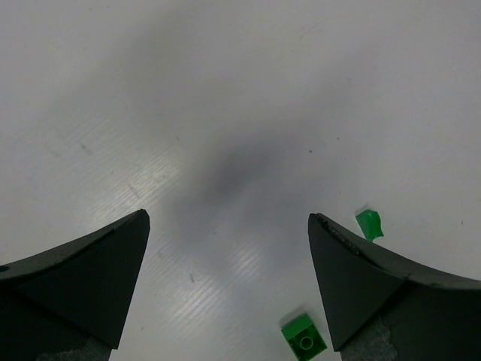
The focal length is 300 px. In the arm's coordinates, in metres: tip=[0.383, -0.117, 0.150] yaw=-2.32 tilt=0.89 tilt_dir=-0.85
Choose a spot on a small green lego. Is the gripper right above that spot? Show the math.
Small green lego: pixel (303, 338)
Spot straight below the gripper: (215, 201)
Error right in the image ≈ 0.086 m
Error up in the image ≈ -0.133 m
Image right, in the arm's axes = (cos(yaw), sin(yaw)) = (cos(-2.32), sin(-2.32)) = (-0.681, -0.732)
Image up, in the arm's axes = (-sin(yaw), cos(yaw)) = (0.732, -0.681)
Move = error right · image right + error up · image up = 0.086 · (-0.681, -0.732) + (-0.133) · (0.732, -0.681) = (-0.156, 0.028) m
New position = tip + move = (0.383, -0.117) + (-0.156, 0.028) = (0.227, -0.089) m
Length of the move = √((-0.156)² + 0.028²) = 0.158 m
Lined up (within 0.02 m)? 0.158 ≥ 0.02, so no
